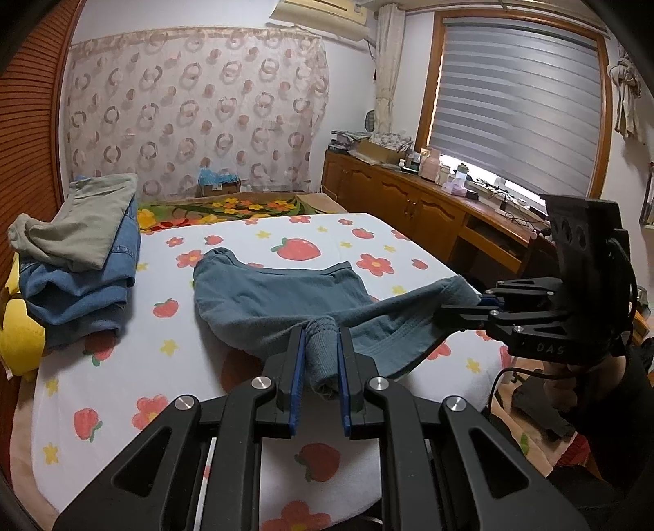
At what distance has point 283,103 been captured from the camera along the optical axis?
1.725 metres

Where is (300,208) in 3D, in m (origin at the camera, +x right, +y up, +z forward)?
(-0.108, 0.372, 1.361)

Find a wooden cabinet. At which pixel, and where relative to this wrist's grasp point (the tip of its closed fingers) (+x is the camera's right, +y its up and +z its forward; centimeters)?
[409, 204], offset (58.7, 50.6, 141.8)

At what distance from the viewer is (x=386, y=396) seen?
6.8cm

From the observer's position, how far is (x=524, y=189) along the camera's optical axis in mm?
1172

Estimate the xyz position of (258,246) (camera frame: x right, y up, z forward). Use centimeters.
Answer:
(-10.2, 4.9, 41.1)

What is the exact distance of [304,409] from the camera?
195mm

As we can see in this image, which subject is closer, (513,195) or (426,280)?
(426,280)

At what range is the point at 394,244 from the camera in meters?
0.501

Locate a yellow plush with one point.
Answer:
(21, 326)

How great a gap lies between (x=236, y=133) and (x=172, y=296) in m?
1.903

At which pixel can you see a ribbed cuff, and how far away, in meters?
(321, 351), 0.106 meters

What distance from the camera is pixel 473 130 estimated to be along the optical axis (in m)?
1.361

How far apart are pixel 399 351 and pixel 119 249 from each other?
0.305 meters

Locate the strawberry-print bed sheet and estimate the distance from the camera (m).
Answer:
(123,367), 0.181 m

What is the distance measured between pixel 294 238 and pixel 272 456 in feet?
1.178

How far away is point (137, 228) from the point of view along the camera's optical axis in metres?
0.298

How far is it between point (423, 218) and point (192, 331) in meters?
1.523

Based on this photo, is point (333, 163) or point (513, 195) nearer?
point (513, 195)

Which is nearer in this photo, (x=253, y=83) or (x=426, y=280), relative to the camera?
(x=426, y=280)

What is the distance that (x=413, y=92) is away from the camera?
63.24 inches
